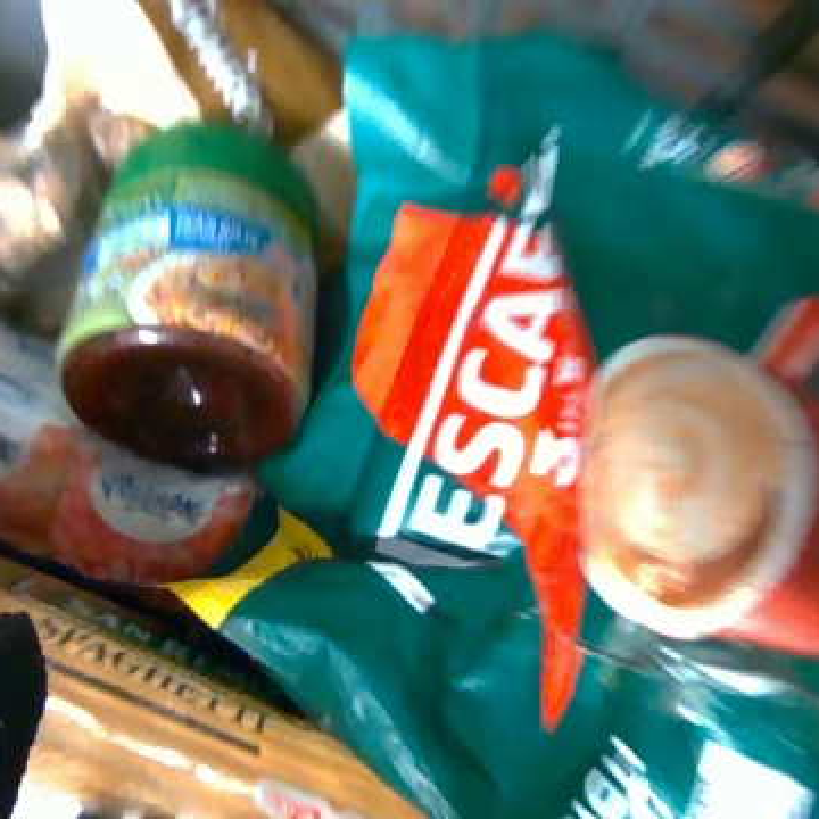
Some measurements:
Find the distance between the container at column 185, row 349 and the camera. Measure in cm.
Answer: 18.9
Next: overall length of the container at column 185, row 349. Measure in cm.
Answer: 10.2
Could a parallel gripper set to 3 centimetres close around the container at column 185, row 349?
Answer: No.
